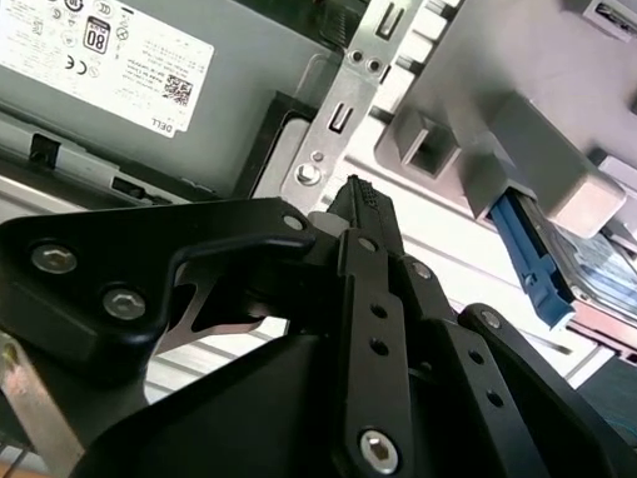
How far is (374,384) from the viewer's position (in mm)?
74

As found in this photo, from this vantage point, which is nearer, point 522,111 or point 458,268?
point 522,111

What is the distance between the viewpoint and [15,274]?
0.07 meters

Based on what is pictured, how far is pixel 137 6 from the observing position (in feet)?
0.59

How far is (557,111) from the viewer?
1.116ft

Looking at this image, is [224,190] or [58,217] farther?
[224,190]

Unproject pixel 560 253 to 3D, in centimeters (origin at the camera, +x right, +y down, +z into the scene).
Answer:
(13.7, 0.8, 27.7)

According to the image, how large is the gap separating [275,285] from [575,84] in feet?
1.01

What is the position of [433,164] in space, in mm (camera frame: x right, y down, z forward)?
(79, -51, 337)

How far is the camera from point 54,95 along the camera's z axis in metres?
0.20

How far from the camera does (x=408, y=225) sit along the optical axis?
0.40m

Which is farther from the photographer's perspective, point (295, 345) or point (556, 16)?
point (556, 16)

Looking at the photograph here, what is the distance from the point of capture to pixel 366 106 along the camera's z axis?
7.20 inches

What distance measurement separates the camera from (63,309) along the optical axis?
7.0 centimetres

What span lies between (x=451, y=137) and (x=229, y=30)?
19.2cm

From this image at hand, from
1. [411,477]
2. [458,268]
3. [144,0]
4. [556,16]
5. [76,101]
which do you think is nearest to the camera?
[411,477]

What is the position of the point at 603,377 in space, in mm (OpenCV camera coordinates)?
(926, 449, 1576)

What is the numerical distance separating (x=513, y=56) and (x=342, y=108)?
19.9cm

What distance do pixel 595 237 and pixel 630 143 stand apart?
0.07 meters

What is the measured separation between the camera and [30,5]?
0.18 m

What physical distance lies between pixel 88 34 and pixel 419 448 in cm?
18.7

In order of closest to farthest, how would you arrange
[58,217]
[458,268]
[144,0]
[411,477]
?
[411,477], [58,217], [144,0], [458,268]
